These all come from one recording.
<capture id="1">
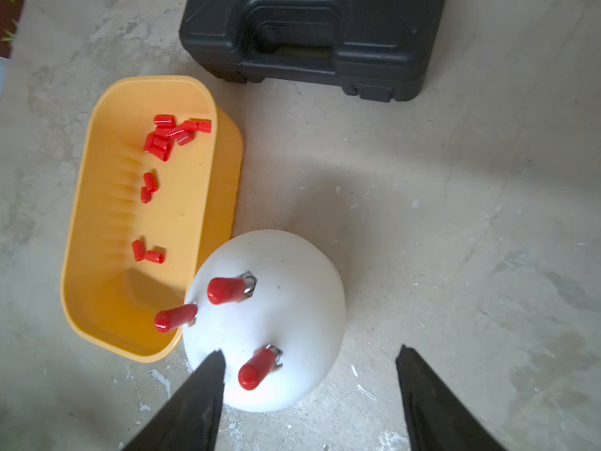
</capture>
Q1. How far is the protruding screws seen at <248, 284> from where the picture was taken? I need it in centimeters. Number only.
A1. 15.2

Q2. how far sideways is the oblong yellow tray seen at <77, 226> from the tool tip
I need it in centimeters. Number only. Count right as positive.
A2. -24.7

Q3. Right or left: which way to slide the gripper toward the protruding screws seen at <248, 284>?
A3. left

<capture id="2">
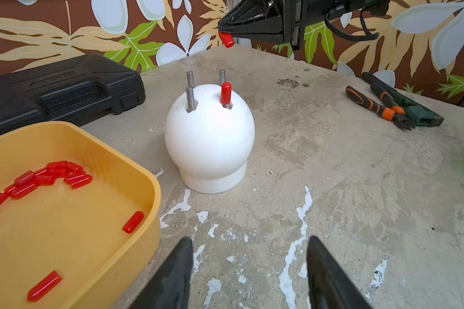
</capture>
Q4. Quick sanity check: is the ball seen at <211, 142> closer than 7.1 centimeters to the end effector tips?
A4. no

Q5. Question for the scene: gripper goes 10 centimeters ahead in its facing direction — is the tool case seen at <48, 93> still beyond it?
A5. yes

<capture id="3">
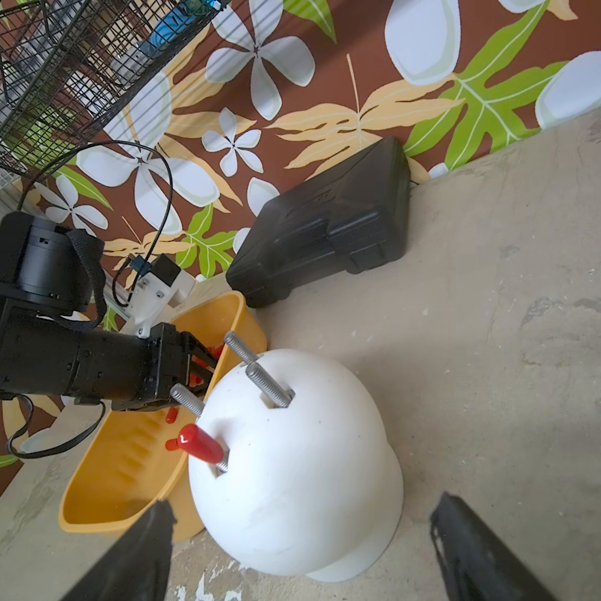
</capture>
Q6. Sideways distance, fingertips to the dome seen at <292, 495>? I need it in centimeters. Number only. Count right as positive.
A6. -0.6

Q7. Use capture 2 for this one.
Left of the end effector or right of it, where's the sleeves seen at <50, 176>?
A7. left

